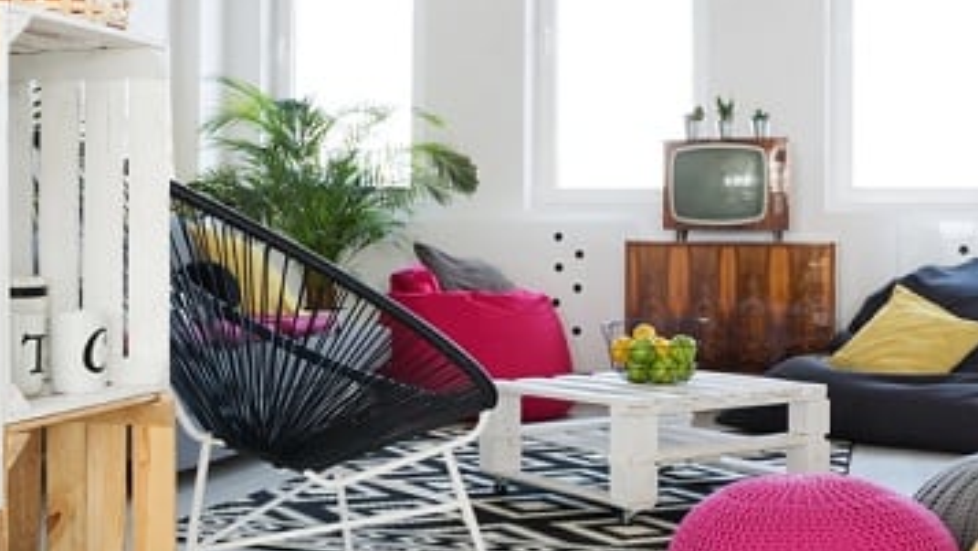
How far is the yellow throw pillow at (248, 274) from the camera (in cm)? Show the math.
Opposite edges: (208, 220), (281, 317)
Real span: about 21.1 cm
Span in the image = sqrt((281 - 208)^2 + (317 - 220)^2) = 121 px
Focal length: about 1400 px
Depth = focal length * real span / span in the image = 1400 * 21.1 / 121 = 244.1 cm
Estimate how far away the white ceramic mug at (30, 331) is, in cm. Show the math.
Opposite edges: (29, 279), (29, 399)
Real span: about 15.4 cm
Span in the image = 399 - 279 = 120 px
Depth = focal length * real span / span in the image = 1400 * 15.4 / 120 = 179.7 cm
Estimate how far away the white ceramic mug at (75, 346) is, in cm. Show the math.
Opposite edges: (79, 308), (79, 393)
Real span: about 11.2 cm
Span in the image = 393 - 308 = 85 px
Depth = focal length * real span / span in the image = 1400 * 11.2 / 85 = 184.5 cm
